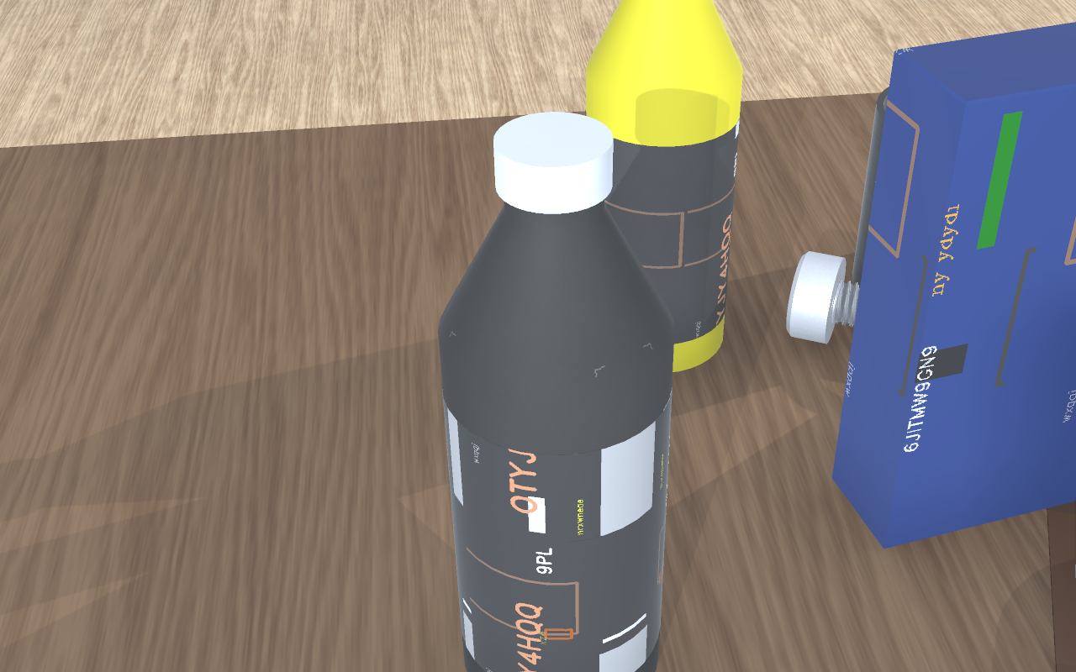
What's the range from the camera to the bottle located at (557,417)? Give it in cm.
about 34.2 centimeters
What's the camera depth reading for the spot at (514,177)? Give it in cm.
about 32.5 centimeters
Can you tell how far the spot at (1051,359) is from the camera? Give it in cm.
about 44.3 centimeters
If I'm looking through this camera, how far away is the spot at (1016,496)? Give it in cm.
about 47.9 centimeters
